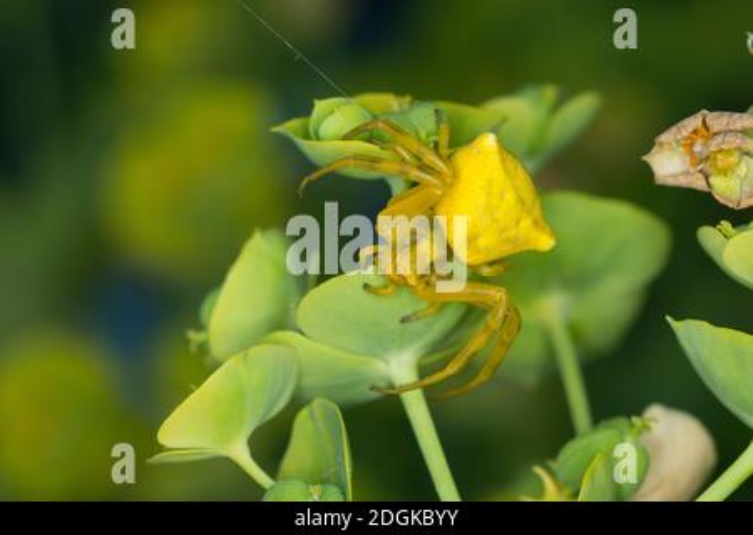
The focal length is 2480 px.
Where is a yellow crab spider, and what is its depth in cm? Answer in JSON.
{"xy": [486, 231], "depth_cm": 13.2}
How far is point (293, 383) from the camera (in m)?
0.133
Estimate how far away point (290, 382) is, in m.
0.132
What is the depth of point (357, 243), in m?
0.136
